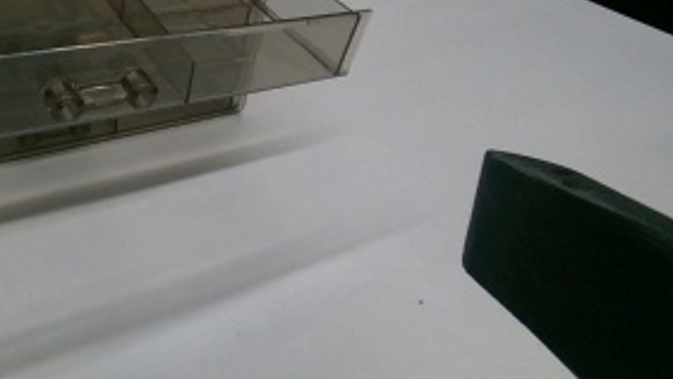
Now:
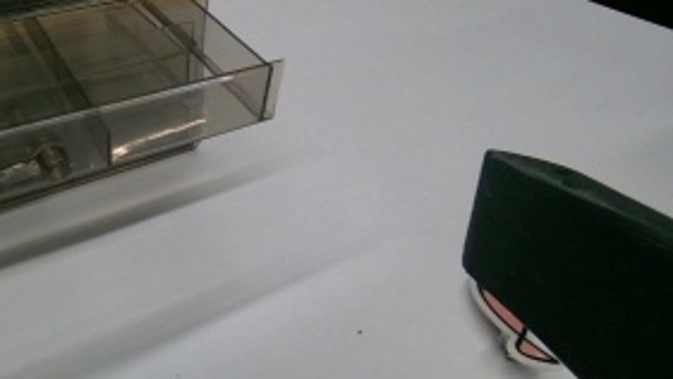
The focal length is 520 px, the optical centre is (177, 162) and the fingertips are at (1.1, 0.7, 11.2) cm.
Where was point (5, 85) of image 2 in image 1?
[64, 14]
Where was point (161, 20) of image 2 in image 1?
out of view
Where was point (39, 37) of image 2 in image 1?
out of view
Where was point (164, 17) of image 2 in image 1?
out of view
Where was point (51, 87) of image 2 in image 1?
[113, 22]
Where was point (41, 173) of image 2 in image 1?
[127, 98]
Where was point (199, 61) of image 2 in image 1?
[262, 13]
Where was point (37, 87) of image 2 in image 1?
[97, 20]
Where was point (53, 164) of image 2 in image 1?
[139, 88]
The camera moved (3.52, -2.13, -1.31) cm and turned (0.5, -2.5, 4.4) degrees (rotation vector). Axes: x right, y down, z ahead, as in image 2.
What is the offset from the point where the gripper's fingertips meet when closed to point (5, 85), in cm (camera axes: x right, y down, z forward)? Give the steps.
Match in image 1: (64, 14)
Lens distortion: small
Corrected for the turn = (64, 14) rotated by (-0.5, 2.5, -4.4) degrees = (77, 28)
Disparity in x = 77 - 5 = 72 px
Pixels from centre = 77 - 177 = -100 px
Depth = (focal length * move right - pixels from centre * move ahead) / disparity = (520 * 3.52 - (-100) * (-1.31)) / 72 = (1830.4 - 131) / 72 = 1699.4 / 72 = 23.6 cm
Right of the camera = (x - centre x) * depth / focal length = (5 - 177) * 23.6 / 520 = -7.8 cm
Down from the camera = (y - centre y) * depth / focal length = (85 - 162) * 23.6 / 520 = -3.5 cm
Offset = (right, down, depth) - fingertips = (-7.8, -3.5, 23.6) - (1.1, 0.7, 11.2) = (-8.9, -4.2, 12.4) cm
Between the fingers? no
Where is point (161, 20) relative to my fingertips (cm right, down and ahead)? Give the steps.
Match in image 1: out of view, so can't triangulate
Depth ≈ 26.1 cm
Right of the camera = (x - centre x) * depth / focal length = (161 - 177) * 26.1 / 520 = -0.8 cm
Down from the camera = (y - centre y) * depth / focal length = (20 - 162) * 26.1 / 520 = -7.1 cm
Offset = (right, down, depth) - fingertips = (-0.8, -7.1, 26.1) - (1.1, 0.7, 11.2) = (-1.9, -7.8, 14.9) cm
Between the fingers? no
